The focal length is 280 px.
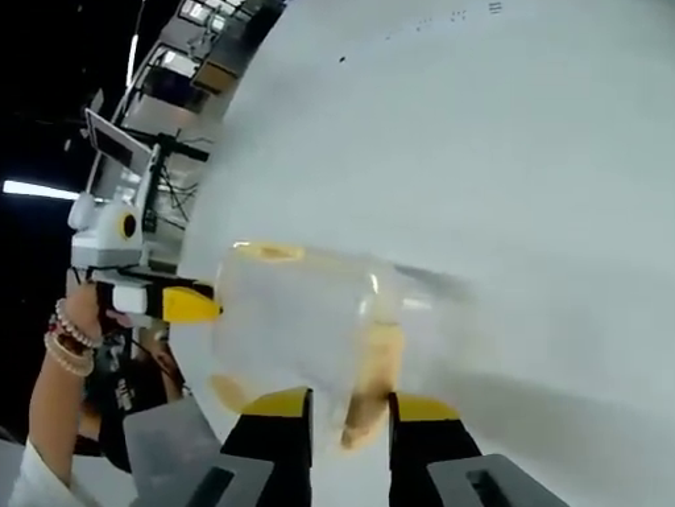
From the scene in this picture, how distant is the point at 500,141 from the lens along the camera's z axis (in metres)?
0.154

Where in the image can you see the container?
(303, 318)

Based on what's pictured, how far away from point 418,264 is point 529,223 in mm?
79

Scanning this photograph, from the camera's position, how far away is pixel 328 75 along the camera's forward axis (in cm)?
32.6

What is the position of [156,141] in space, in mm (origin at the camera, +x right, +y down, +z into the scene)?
(-548, -345, 667)

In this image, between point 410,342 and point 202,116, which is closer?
point 410,342

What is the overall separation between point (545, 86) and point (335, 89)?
24.4 cm

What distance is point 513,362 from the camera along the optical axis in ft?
0.410

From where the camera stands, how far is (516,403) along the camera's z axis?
11.6 centimetres

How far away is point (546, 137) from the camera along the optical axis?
0.429 ft

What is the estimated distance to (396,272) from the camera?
0.195m

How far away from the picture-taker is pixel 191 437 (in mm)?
368

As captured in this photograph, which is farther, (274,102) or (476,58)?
(274,102)

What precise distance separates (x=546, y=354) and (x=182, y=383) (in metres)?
1.005

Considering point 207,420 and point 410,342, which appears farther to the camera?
point 207,420

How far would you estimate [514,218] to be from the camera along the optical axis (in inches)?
5.58

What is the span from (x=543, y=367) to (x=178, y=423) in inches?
21.98

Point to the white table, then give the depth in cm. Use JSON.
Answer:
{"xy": [547, 186], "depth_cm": 12.9}

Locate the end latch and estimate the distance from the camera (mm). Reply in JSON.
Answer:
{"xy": [369, 378], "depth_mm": 111}

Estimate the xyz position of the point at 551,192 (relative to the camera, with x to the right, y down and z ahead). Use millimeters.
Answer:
(125, -38, 126)
